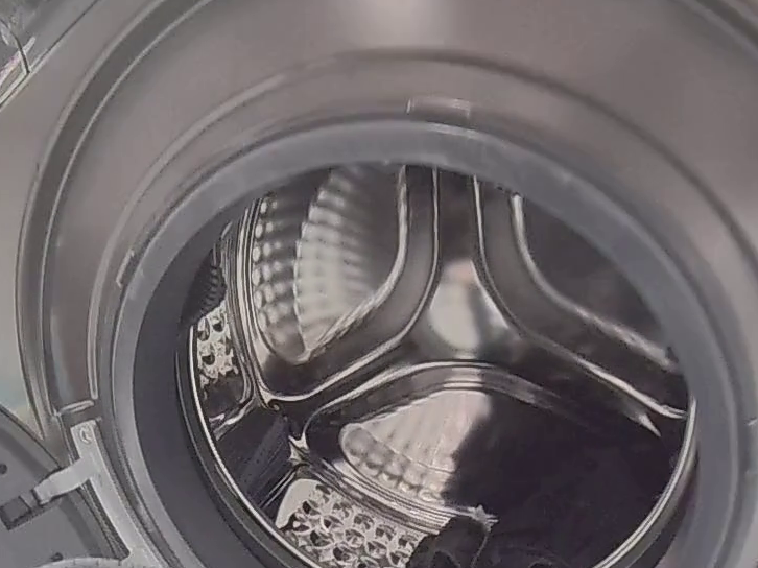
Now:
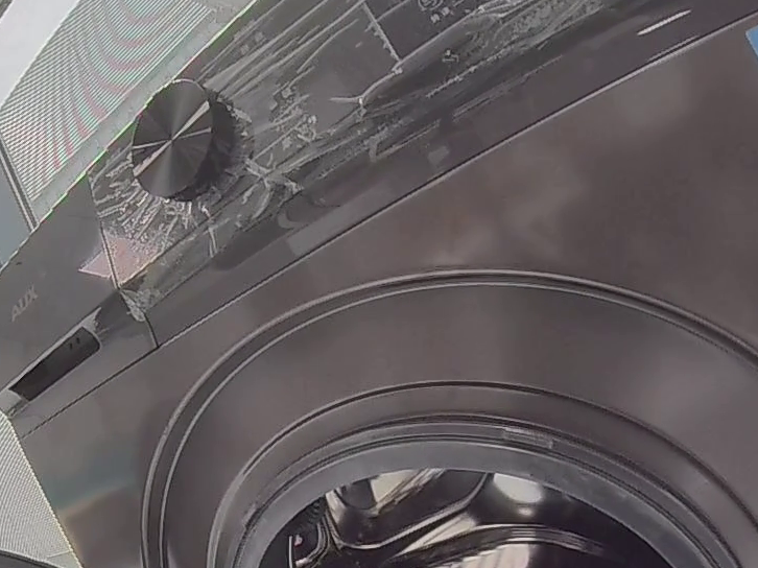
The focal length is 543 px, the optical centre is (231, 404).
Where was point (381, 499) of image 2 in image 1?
[309, 343]
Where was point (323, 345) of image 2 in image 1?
[202, 33]
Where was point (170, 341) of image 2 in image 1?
[42, 63]
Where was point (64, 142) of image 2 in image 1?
hidden
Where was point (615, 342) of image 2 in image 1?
out of view
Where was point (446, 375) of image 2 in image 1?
[344, 49]
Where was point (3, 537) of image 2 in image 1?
out of view
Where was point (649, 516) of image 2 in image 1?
[605, 210]
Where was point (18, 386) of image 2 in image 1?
out of view
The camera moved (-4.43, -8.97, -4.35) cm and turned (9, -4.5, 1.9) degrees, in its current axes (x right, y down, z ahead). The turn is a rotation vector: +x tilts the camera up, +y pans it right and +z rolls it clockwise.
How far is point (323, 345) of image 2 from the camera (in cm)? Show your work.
Match in image 1: (202, 33)
Lens distortion: too large to triangulate
Depth: about 25.9 cm
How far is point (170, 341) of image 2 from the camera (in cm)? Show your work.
Match in image 1: (42, 63)
Lens distortion: too large to triangulate
Depth: about 30.6 cm
